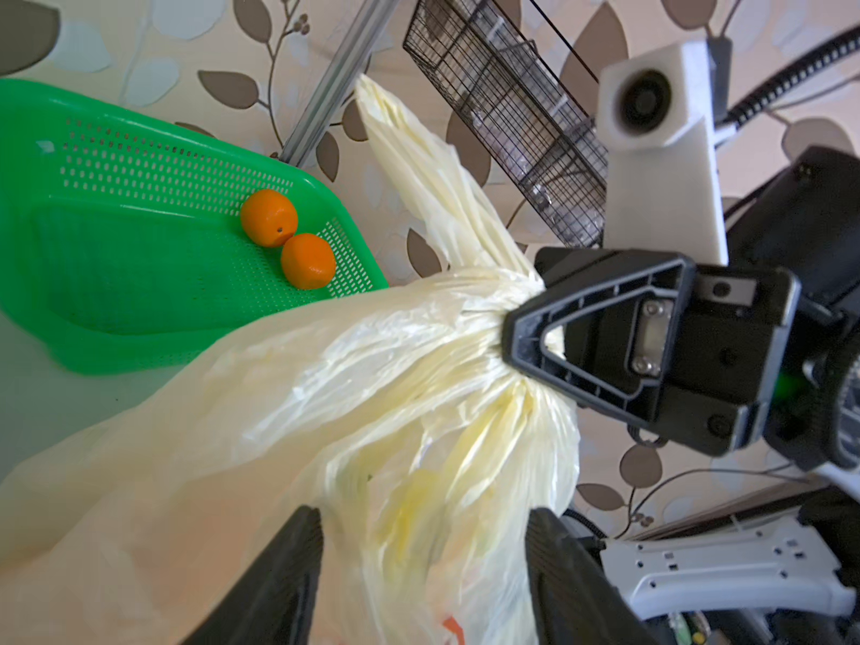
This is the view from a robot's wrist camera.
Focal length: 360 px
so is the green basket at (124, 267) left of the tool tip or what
Yes.
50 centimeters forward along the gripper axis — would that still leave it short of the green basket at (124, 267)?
No.
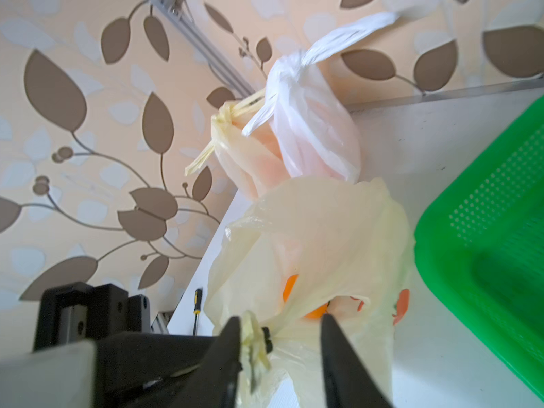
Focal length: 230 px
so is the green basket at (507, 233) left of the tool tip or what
No.
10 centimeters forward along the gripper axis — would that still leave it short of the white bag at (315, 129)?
Yes.
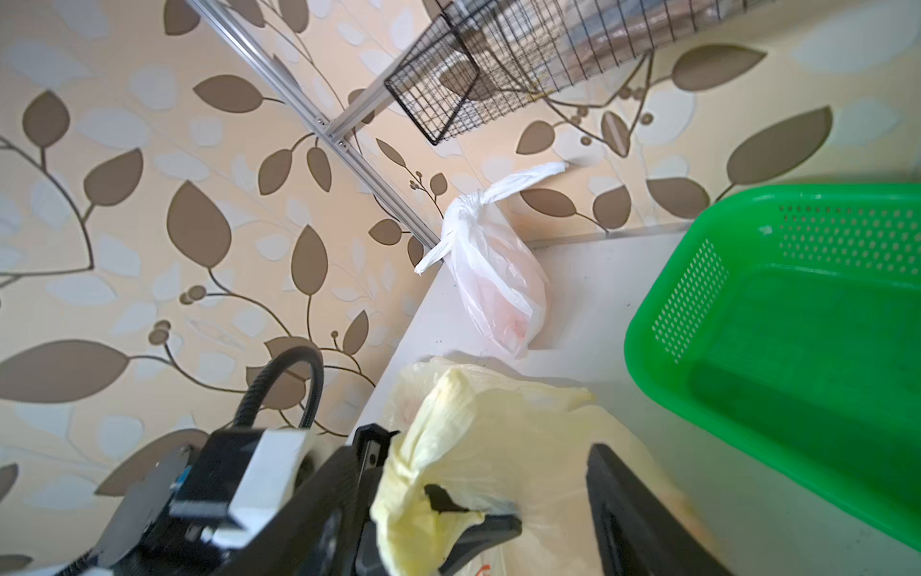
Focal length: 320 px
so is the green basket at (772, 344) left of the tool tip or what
No.
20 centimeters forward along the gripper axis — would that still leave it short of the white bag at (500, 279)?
Yes.
